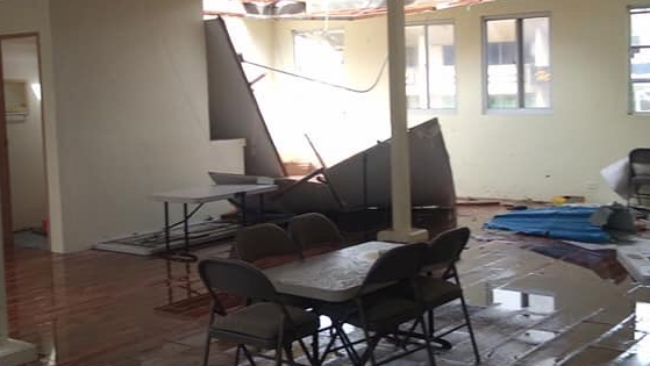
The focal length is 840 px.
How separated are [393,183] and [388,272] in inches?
169

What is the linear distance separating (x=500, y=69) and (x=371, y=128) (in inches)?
83.6

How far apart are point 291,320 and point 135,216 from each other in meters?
5.60

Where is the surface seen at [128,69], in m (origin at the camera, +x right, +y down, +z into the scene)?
(-2.19, -1.27, 9.20)

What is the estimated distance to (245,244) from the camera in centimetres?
484

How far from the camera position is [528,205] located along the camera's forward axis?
11.4 metres

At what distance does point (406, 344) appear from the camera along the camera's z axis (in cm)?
502

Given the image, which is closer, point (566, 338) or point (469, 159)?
point (566, 338)

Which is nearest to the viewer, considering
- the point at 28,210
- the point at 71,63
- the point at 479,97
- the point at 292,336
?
the point at 292,336

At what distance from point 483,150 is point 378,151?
281 centimetres

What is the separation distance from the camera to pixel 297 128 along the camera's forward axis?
13418mm

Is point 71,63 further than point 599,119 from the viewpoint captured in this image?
No

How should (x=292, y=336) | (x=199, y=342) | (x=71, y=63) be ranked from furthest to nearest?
(x=71, y=63) → (x=199, y=342) → (x=292, y=336)

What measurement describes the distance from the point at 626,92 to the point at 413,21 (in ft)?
10.4

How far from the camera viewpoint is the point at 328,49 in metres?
13.4

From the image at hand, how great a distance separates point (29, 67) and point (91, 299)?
4.70 metres

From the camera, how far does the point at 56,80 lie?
27.6ft

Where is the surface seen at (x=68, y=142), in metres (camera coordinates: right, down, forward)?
(-2.66, -0.42, 8.53)

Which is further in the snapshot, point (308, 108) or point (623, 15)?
point (308, 108)

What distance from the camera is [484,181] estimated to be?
39.7ft

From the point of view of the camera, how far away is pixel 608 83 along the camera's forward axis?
11095mm

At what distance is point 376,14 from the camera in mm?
12602

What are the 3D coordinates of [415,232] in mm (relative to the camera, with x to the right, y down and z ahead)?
(898, 496, 8506)
